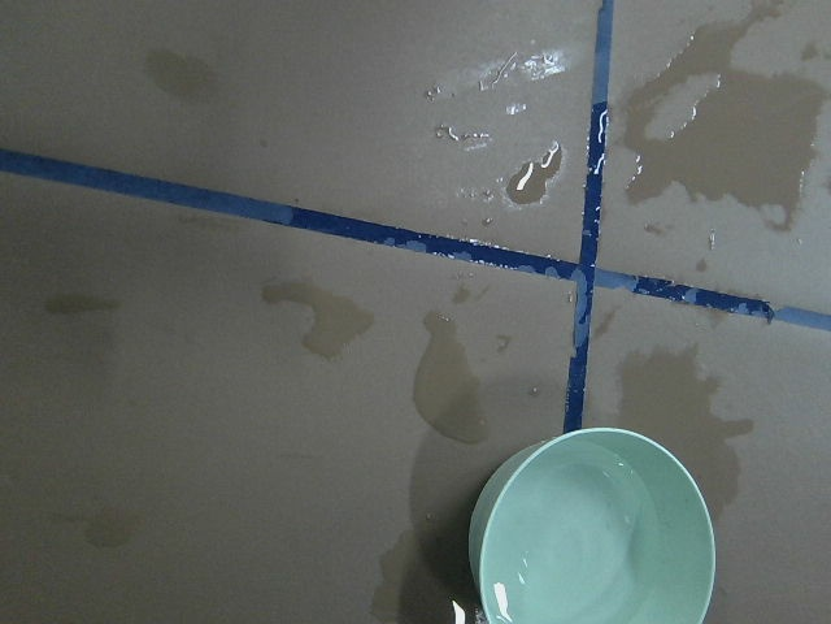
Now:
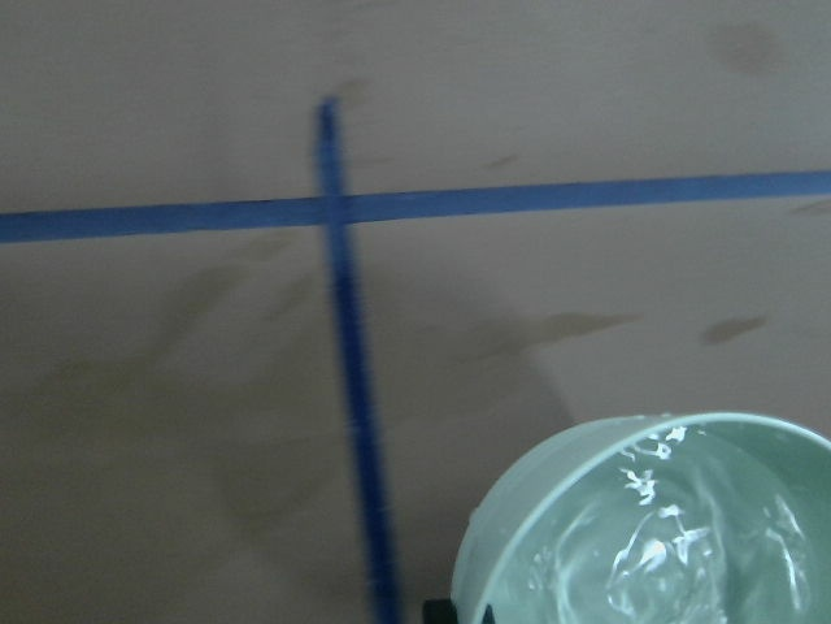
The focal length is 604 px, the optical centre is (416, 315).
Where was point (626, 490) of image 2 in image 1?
out of view
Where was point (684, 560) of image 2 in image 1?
out of view
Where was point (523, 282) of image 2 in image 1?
out of view
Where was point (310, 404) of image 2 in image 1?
out of view
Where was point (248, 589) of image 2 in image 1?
out of view
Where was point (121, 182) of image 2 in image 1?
out of view
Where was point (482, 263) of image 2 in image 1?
out of view
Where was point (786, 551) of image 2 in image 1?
out of view
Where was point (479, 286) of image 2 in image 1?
out of view
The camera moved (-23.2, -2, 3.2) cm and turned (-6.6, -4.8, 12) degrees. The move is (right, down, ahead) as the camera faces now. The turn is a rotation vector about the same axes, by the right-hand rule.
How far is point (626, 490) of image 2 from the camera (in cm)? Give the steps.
In image 1: out of view, so can't triangulate
Estimated depth: about 18.9 cm
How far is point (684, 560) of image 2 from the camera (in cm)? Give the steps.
In image 1: out of view, so can't triangulate
Estimated depth: about 19.1 cm
